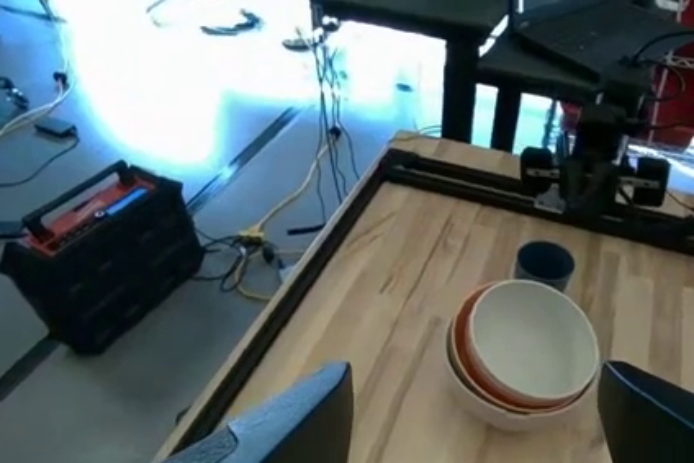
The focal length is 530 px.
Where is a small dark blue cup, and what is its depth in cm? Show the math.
Location: (544, 264)
Edge pixels: (517, 255), (573, 271)
Size in the image = sqrt((573 - 517)**2 + (271 - 255)**2) = 58 px
True size ~ 7.9 cm
Depth = focal length * true size / size in the image = 530 * 7.9 / 58 = 72.2 cm
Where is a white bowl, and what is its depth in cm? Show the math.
Location: (534, 341)
Edge pixels: (483, 294), (585, 390)
Size in the image = sqrt((585 - 483)**2 + (390 - 294)**2) = 140 px
True size ~ 15.6 cm
Depth = focal length * true size / size in the image = 530 * 15.6 / 140 = 59.1 cm
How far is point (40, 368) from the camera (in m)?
1.69
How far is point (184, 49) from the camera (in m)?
3.36
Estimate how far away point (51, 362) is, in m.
1.70
